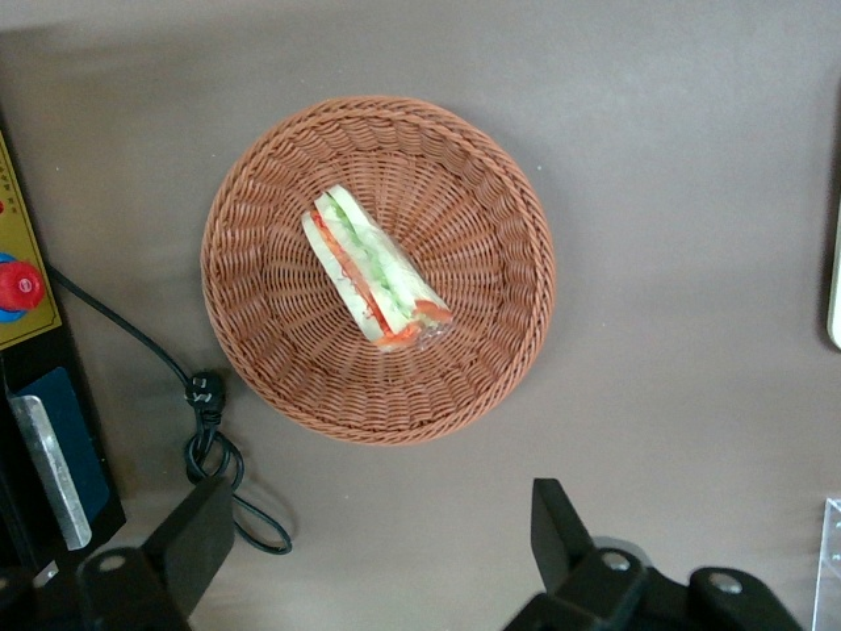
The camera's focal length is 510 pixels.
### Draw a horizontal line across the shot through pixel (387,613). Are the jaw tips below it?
No.

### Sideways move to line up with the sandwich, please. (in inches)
0.9 inches to the left.

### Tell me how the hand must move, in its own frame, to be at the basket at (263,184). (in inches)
4.6 inches to the left, 4.8 inches up and 10.9 inches forward.

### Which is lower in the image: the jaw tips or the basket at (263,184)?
The jaw tips.

